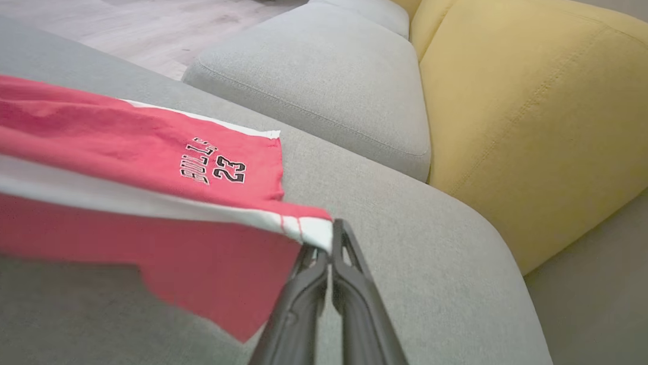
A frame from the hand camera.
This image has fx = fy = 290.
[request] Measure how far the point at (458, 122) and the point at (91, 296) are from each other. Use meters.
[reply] 0.680 m
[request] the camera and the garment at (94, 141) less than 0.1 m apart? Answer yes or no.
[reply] No
